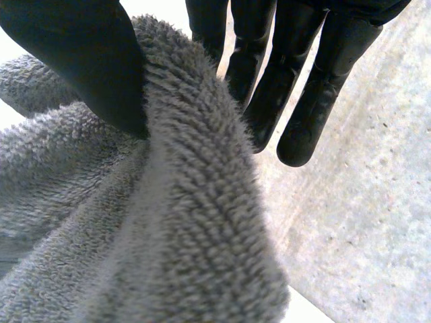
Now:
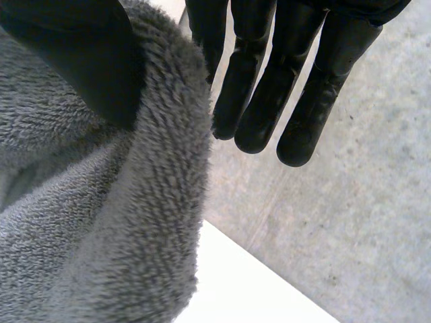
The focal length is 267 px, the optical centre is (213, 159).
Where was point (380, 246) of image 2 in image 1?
[418, 269]
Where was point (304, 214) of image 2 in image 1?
[329, 228]
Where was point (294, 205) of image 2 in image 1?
[319, 218]
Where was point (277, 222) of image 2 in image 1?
[300, 236]
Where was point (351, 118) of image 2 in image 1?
[385, 125]
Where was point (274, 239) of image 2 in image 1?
[296, 254]
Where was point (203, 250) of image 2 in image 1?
hidden
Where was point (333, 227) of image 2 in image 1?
[363, 245]
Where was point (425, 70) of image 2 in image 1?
out of view
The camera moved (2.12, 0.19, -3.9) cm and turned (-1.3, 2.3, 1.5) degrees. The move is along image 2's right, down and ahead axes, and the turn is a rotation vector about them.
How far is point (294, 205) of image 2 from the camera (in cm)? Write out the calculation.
Same point in image 1: (319, 218)
Lens distortion: small
Without the rotation = (319, 218) rotated by (1.3, -2.3, -1.5) degrees = (308, 208)
Parallax in x = 308 - 294 = 14 px
Pixels from centre = 308 - 213 = 95 px
Depth = (focal length × move right - pixels from centre × move ahead) / parallax = (267 × 2.12 - 95 × (-3.9)) / 14 = (566.04 - (-370.5)) / 14 = 936.54 / 14 = 66.9 cm
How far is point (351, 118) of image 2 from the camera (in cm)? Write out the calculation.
Same point in image 1: (385, 125)
Lens distortion: small
Without the rotation = (385, 125) rotated by (1.3, -2.3, -1.5) degrees = (370, 115)
Parallax in x = 370 - 351 = 19 px
Pixels from centre = 370 - 213 = 157 px
Depth = (focal length × move right - pixels from centre × move ahead) / parallax = (267 × 2.12 - 157 × (-3.9)) / 19 = (566.04 - (-612.3)) / 19 = 1178.34 / 19 = 62.0 cm
